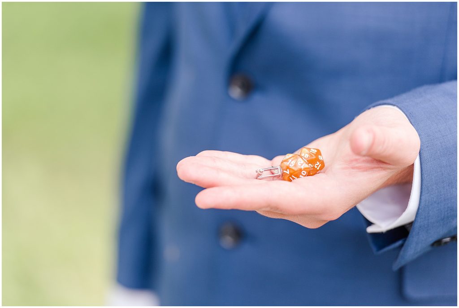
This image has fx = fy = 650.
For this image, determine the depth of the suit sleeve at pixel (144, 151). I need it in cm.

68.4 centimeters

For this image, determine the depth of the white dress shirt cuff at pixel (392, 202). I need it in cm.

45.0 centimeters

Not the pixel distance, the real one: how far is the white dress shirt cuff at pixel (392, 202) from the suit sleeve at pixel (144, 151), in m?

0.312 meters

